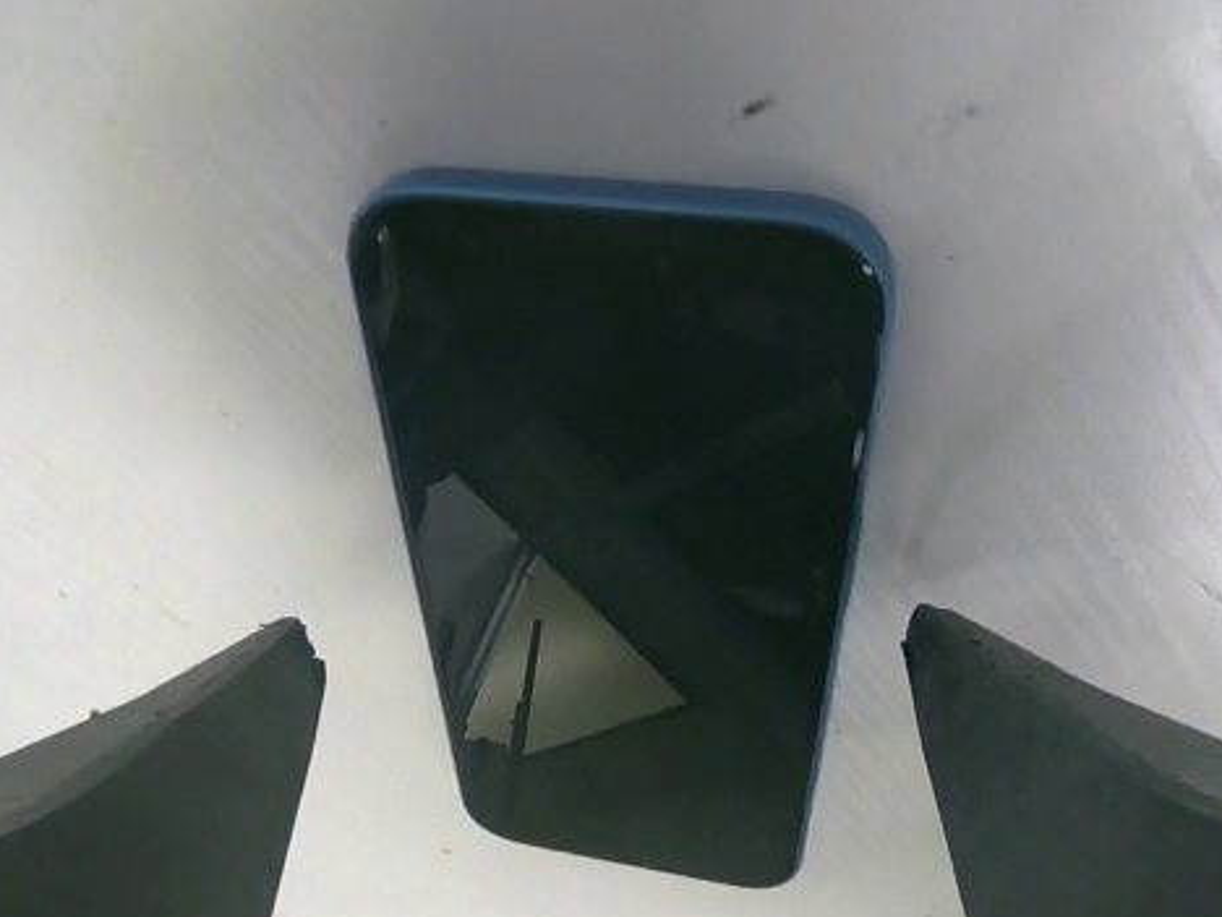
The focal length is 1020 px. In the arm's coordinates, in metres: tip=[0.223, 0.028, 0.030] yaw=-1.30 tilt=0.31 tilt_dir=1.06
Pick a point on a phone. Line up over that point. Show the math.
Phone: at (620, 421)
Spot straight below the gripper: (633, 569)
Gap right in the image ≈ -0.001 m
Gap up in the image ≈ 0.028 m
Image right, in the arm's axes = (cos(yaw), sin(yaw)) = (cos(-1.30), sin(-1.30)) = (0.267, -0.964)
Image up, in the arm's axes = (-sin(yaw), cos(yaw)) = (0.964, 0.267)
Move = gap right × image right + gap up × image up = -0.001 × (0.267, -0.964) + 0.028 × (0.964, 0.267) = (0.027, 0.008) m
Goal = tip + move = (0.223, 0.028) + (0.027, 0.008) = (0.250, 0.036) m
Distance to move = √(0.027² + 0.008²) = 0.028 m
Already lined up (within 0.02 m)? 0.028 ≥ 0.02, so no
